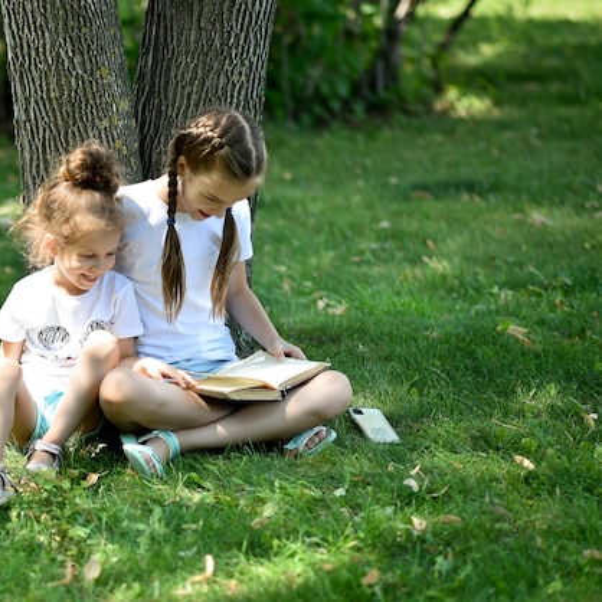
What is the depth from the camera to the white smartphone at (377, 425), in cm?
393.9
